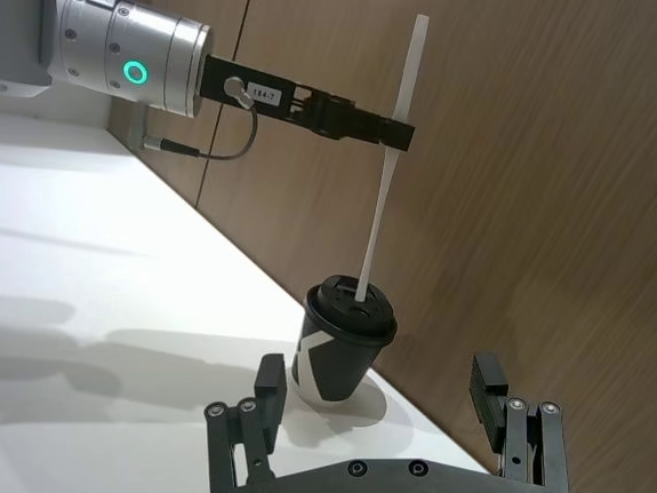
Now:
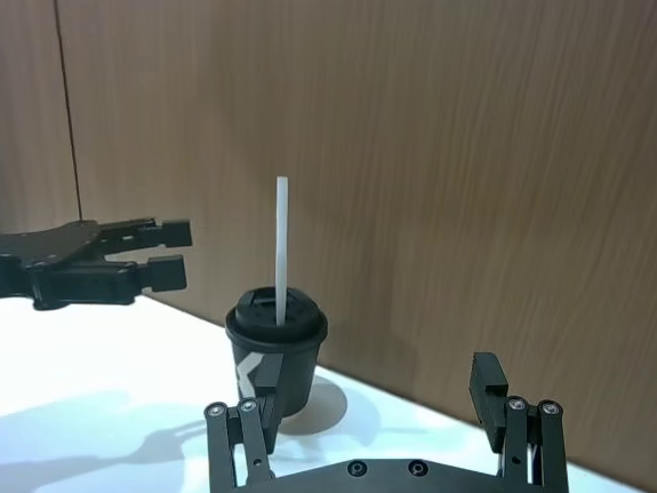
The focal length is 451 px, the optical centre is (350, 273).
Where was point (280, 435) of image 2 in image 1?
[317, 415]
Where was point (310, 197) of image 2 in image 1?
[419, 208]
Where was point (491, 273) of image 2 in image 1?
[574, 339]
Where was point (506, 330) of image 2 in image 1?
[569, 399]
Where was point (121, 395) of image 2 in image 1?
[192, 326]
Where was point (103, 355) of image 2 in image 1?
[187, 286]
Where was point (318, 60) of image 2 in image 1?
[473, 84]
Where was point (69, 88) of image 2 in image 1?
[236, 45]
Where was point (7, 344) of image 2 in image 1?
[114, 248]
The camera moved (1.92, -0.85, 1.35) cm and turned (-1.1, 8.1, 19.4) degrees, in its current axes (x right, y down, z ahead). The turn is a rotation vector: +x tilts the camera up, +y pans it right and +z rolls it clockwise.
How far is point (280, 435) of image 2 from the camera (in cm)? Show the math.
Match in image 1: (317, 415)
Lens distortion: small
With the camera's turn undone = (317, 415) rotated by (1.1, -8.1, -19.4) degrees = (302, 421)
Disparity in x = 302 - 280 = 22 px
Pixels from centre = 302 - 350 = -48 px
Depth = (focal length * move right - pixels from centre * move ahead) / disparity = (451 * 1.92 - (-48) * 1.35) / 22 = (865.92 - (-64.8)) / 22 = 930.72 / 22 = 42.3 cm
